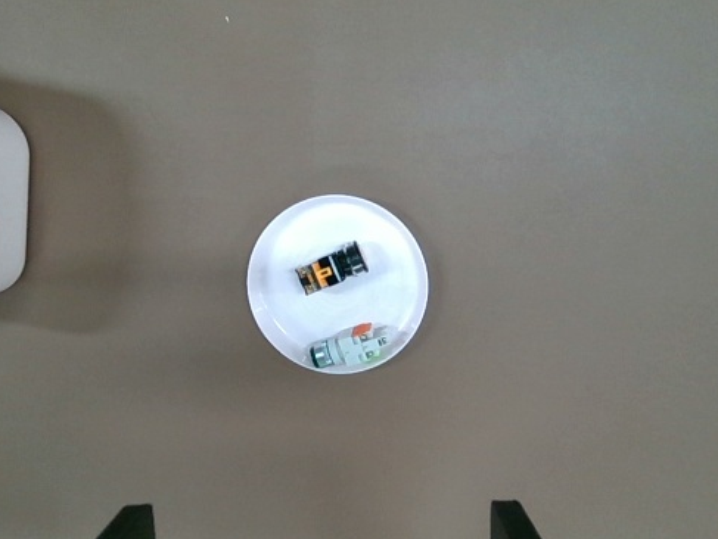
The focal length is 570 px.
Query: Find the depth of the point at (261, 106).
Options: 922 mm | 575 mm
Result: 575 mm
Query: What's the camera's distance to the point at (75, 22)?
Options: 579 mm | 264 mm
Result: 579 mm
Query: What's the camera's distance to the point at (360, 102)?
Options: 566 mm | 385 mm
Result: 566 mm
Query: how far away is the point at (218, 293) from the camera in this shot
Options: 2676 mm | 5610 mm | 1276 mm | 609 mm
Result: 609 mm
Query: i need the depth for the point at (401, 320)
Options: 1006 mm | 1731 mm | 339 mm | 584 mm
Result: 584 mm
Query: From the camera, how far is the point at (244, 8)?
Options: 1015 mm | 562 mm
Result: 562 mm
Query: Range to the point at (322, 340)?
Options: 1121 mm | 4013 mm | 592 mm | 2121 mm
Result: 592 mm
